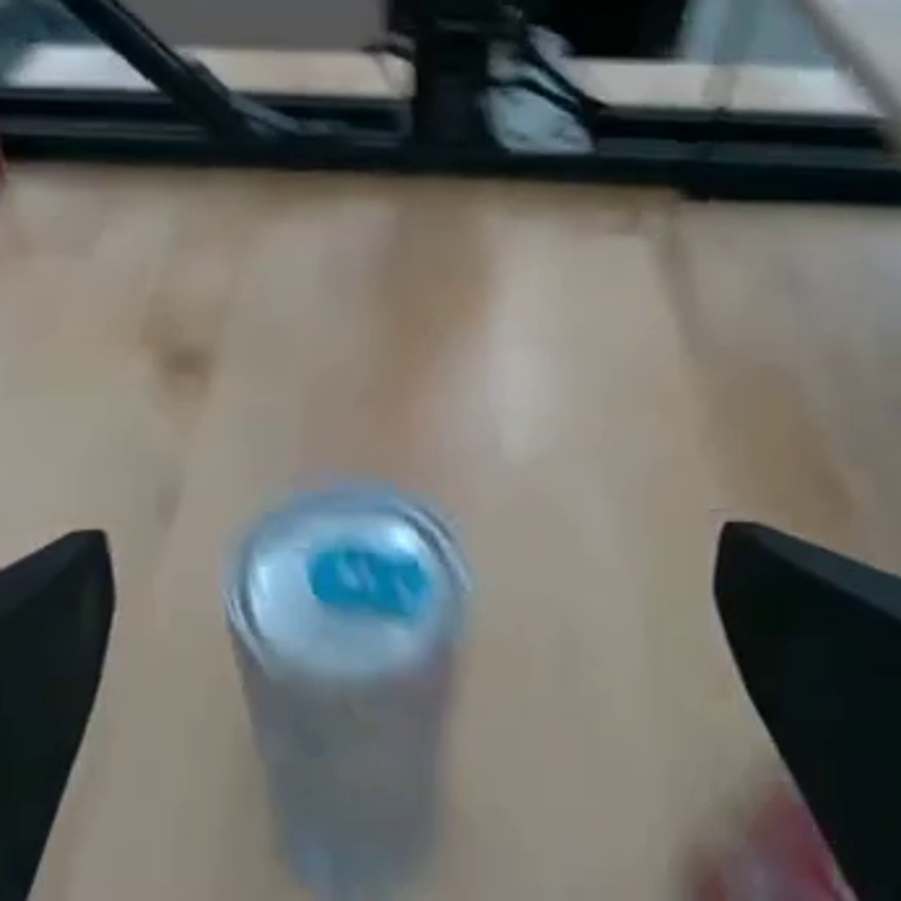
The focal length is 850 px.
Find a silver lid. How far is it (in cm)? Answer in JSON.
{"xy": [349, 590], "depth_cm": 17.6}
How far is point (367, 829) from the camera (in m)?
0.223
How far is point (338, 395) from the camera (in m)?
0.413
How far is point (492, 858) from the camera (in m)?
0.265
